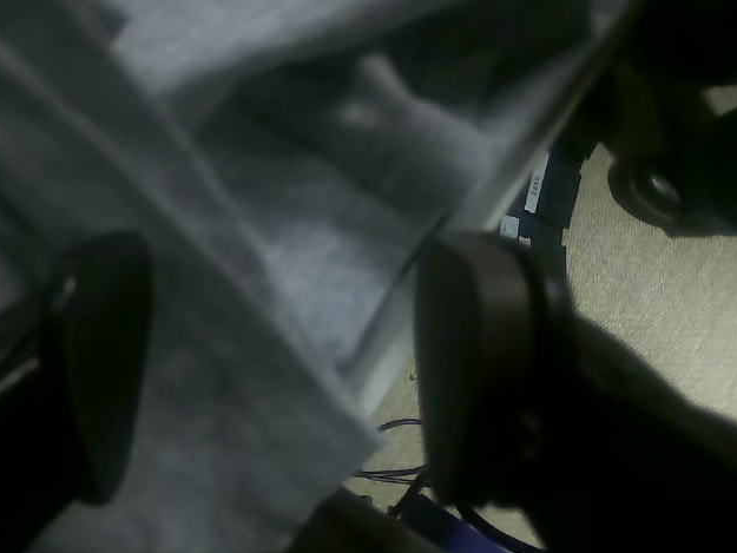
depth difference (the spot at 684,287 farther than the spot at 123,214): 1123 millimetres
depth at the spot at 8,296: 142 millimetres
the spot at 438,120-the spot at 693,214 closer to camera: the spot at 438,120
